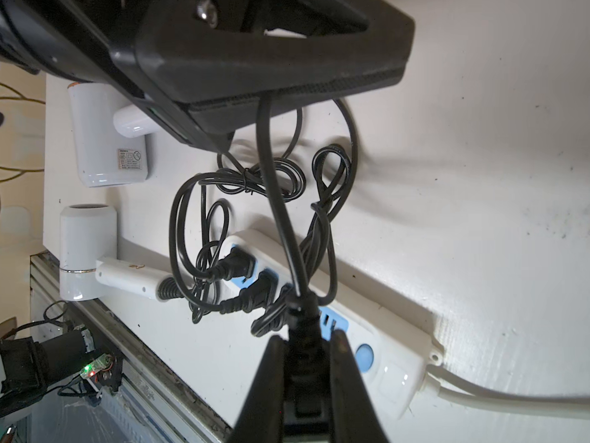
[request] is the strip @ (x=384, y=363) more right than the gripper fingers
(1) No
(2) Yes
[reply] 2
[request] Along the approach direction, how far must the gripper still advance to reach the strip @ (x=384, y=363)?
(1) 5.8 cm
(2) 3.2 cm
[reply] 1
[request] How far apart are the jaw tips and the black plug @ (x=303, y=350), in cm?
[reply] 0.8 cm
